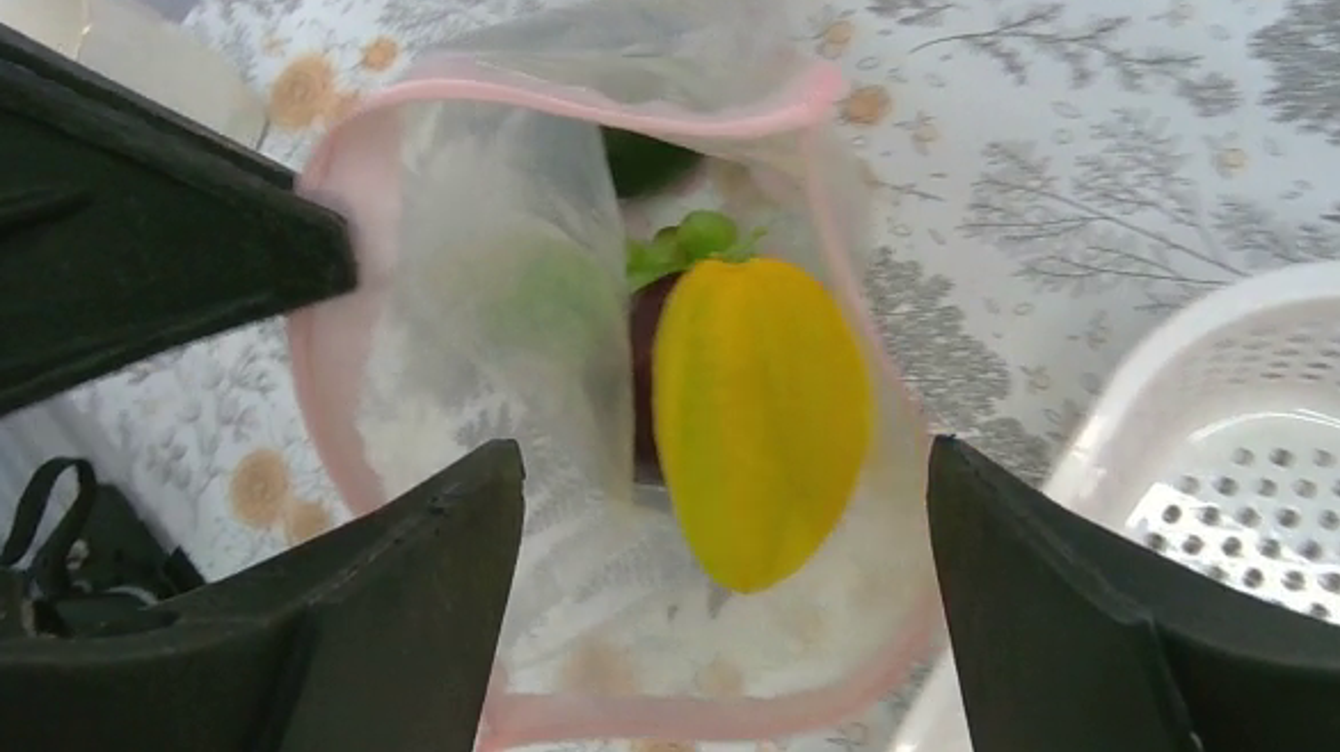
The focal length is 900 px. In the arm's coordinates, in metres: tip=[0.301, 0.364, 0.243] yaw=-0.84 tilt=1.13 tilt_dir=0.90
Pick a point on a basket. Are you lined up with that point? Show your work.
Basket: pixel (1272, 444)
Spot straight below the gripper: (915, 518)
Error right in the image ≈ 0.126 m
Error up in the image ≈ 0.024 m
Image right, in the arm's axes = (cos(yaw), sin(yaw)) = (cos(-0.84), sin(-0.84)) = (0.667, -0.745)
Image up, in the arm's axes = (-sin(yaw), cos(yaw)) = (0.745, 0.667)
Move = error right × image right + error up × image up = 0.126 × (0.667, -0.745) + 0.024 × (0.745, 0.667) = (0.102, -0.078) m
New position = tip + move = (0.301, 0.364) + (0.102, -0.078) = (0.403, 0.286) m
Length of the move = √(0.102² + (-0.078)²) = 0.128 m
Lined up (within 0.02 m)? 0.128 ≥ 0.02, so no
